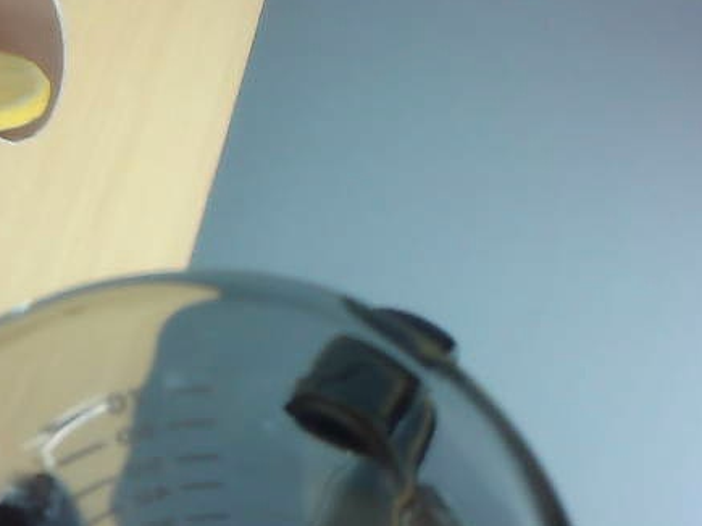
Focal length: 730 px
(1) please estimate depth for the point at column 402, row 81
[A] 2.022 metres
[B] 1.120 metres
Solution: A
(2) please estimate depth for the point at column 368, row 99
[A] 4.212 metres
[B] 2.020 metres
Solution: B
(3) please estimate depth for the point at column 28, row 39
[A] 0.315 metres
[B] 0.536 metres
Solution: A
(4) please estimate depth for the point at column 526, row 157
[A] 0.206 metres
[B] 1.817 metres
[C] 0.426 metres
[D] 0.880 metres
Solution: B
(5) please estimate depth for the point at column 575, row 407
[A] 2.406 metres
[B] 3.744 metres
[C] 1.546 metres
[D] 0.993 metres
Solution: C
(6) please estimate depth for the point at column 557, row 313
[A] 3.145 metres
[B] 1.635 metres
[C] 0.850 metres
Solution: B
